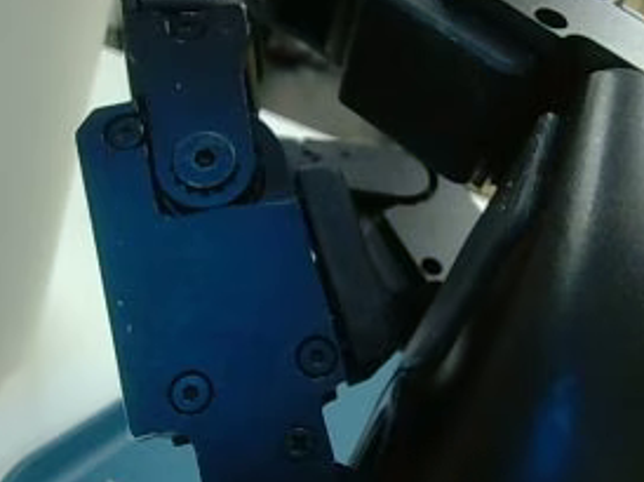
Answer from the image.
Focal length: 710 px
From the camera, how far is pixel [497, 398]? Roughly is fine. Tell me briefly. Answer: 0.06 m from the camera.
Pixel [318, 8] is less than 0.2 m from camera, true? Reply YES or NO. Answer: YES
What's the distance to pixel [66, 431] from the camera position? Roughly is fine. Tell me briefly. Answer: Its depth is about 0.24 m.
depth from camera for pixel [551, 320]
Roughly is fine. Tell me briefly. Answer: Estimated at 0.06 m.
